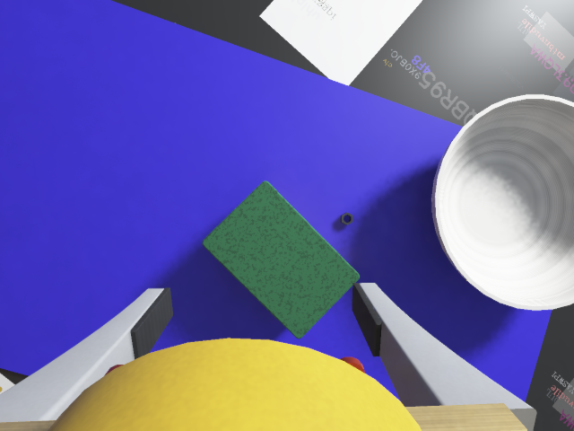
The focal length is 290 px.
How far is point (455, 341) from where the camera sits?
10.05 inches

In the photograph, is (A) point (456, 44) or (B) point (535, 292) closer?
(B) point (535, 292)

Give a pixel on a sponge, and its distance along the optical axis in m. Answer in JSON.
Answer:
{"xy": [281, 259], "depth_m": 0.208}

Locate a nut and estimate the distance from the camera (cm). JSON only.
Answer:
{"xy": [351, 218], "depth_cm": 24.5}

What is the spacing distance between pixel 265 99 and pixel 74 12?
0.169 m

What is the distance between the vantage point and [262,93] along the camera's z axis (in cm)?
24.6

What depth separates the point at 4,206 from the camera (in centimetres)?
23.1

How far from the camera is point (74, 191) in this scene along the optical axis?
9.24 inches

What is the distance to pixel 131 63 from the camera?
0.239m

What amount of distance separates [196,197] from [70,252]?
0.110m

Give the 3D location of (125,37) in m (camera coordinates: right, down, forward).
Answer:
(-0.134, -0.147, 0.238)

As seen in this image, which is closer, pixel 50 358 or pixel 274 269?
pixel 274 269

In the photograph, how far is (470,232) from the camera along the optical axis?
25.3 cm

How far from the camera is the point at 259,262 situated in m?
0.207

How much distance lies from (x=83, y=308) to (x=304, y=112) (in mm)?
243

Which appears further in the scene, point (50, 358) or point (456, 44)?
point (456, 44)

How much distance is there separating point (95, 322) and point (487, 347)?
13.23 inches

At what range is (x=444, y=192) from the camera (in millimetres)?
245

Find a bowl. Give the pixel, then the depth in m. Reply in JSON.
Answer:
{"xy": [511, 202], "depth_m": 0.256}

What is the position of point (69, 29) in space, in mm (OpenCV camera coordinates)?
(-177, -152, 236)
